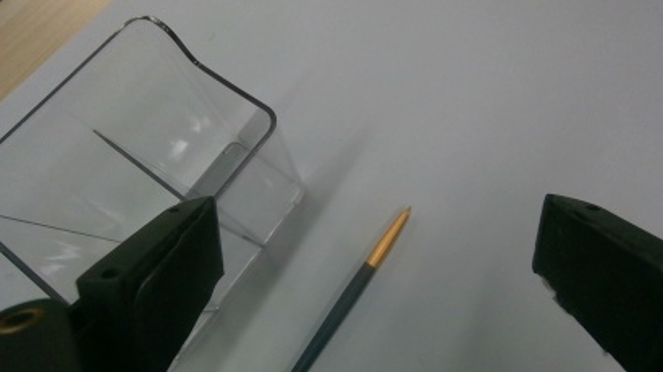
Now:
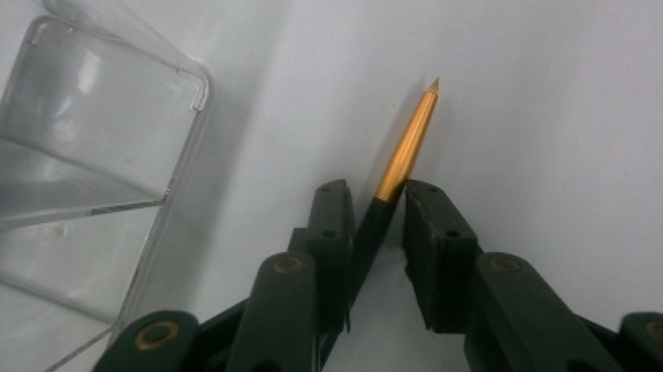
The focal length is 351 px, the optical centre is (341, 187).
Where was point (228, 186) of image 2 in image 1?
[298, 247]
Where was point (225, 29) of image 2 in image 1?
[319, 168]
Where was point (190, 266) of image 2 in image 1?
[265, 285]
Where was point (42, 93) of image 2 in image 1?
[223, 178]
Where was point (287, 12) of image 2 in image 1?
[351, 166]
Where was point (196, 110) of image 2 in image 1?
[294, 204]
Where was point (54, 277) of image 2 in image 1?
hidden
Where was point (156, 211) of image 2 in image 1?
[257, 250]
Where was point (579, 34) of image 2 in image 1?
[507, 209]
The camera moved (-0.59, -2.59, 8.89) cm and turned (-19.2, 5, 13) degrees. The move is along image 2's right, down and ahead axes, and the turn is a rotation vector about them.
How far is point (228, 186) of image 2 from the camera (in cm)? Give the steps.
In image 1: (298, 247)
Lens distortion: small
Without the rotation = (298, 247) rotated by (19.2, -5, -13) degrees = (268, 141)
Shift in y = 141 - 186 = -45 px
Pixels from centre = 141 - 187 = -46 px
Depth = (focal length * move down - pixels from centre * move ahead) / shift = (351 * (-2.59) - (-46) * 8.89) / (-45) = (-909.09 - (-408.94)) / (-45) = -500.15 / (-45) = 11.1 cm
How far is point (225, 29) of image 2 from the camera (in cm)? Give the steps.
In image 1: (319, 168)
Lens distortion: small
Without the rotation = (319, 168) rotated by (19.2, -5, -13) degrees = (267, 53)
Shift in x = 267 - 225 = 42 px
Pixels from centre = 267 - 341 = -74 px
Depth = (focal length * move right - pixels from centre * move ahead) / shift = (351 * (-0.59) - (-74) * 8.89) / 42 = (-207.09 - (-657.86)) / 42 = 450.77 / 42 = 10.7 cm
